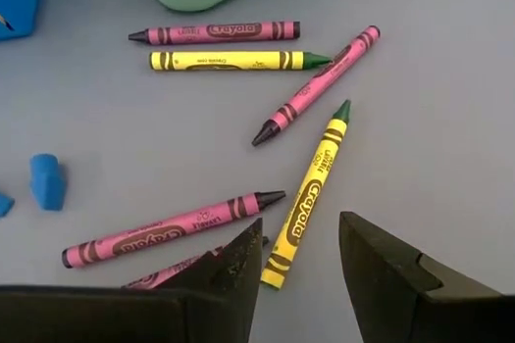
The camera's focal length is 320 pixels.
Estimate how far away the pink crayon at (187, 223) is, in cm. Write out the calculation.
Physical span ~ 9.1 cm
Opposite edges: (62, 261), (285, 194)
Apparent span = sqrt((285 - 62)**2 + (261 - 194)**2) = 233 px
Distance from the camera = focal length * physical span / apparent span = 320 * 9.1 / 233 = 12.5 cm
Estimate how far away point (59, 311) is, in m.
0.04
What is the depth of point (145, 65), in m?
0.17
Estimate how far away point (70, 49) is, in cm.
17.2
